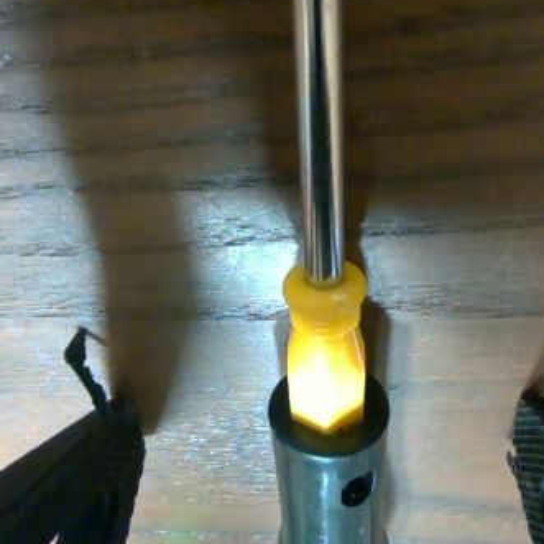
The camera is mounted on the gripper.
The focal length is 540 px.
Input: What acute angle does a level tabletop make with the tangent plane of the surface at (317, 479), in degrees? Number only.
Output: 10
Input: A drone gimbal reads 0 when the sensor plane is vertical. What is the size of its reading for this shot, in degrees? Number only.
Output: 51
